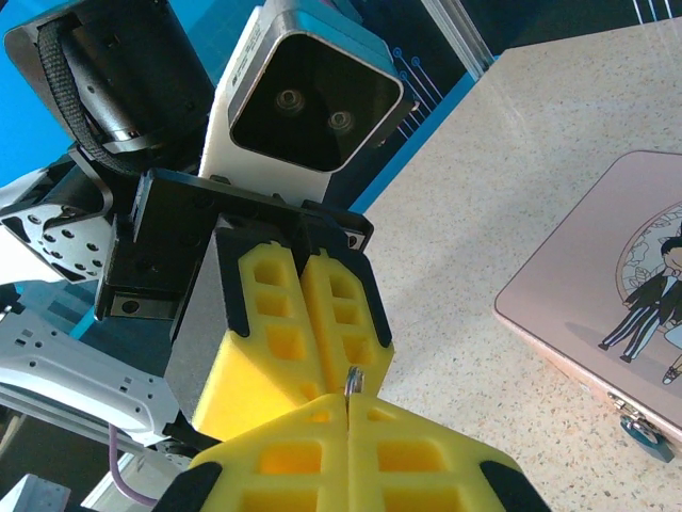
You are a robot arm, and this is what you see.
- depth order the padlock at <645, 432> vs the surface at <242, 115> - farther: the padlock at <645, 432>
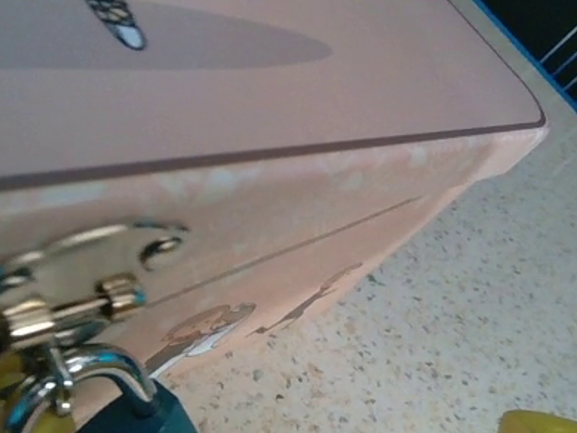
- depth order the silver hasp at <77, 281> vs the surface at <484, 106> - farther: the surface at <484, 106>
